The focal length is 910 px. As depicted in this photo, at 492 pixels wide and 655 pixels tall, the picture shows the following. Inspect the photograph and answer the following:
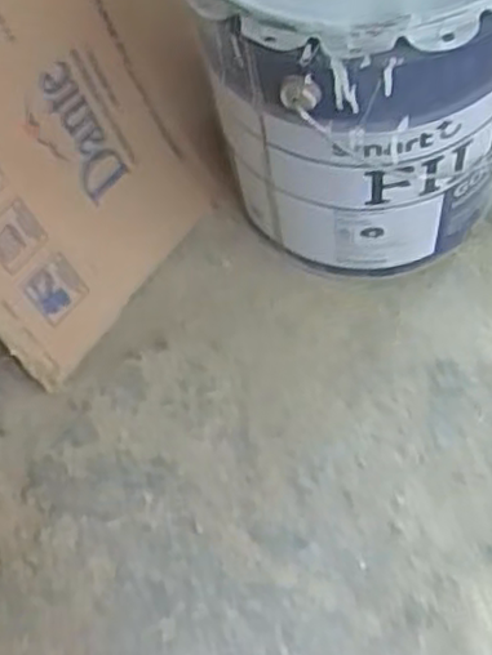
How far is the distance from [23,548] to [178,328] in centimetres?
25.1

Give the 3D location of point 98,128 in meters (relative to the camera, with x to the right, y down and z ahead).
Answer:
(-0.147, -0.199, 0.893)

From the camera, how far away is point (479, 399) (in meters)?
0.850

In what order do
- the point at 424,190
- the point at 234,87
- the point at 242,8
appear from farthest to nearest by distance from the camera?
the point at 424,190 > the point at 234,87 > the point at 242,8

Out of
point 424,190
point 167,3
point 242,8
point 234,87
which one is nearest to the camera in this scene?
point 242,8

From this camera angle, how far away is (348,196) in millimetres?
795

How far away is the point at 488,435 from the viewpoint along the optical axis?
0.832m

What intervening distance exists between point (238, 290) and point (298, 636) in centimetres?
33.1

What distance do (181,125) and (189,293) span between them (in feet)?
0.617

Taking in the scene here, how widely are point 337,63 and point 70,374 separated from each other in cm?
39.9

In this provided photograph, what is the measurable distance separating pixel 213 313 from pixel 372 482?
221 millimetres

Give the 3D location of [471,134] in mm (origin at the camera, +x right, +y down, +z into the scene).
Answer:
(187, -161, 761)

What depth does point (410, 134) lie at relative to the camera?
720 mm

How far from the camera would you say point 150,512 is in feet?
2.621

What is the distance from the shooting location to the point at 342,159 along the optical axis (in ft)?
2.449

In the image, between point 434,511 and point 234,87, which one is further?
point 434,511

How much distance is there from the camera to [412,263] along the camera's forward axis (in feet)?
3.011

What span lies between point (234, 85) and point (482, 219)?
0.355 metres

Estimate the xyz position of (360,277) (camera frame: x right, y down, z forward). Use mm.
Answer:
(115, -50, 919)

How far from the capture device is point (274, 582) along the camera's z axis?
76.8 cm

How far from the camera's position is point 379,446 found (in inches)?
32.85

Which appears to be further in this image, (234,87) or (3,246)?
(3,246)

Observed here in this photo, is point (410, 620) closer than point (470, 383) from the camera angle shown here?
Yes
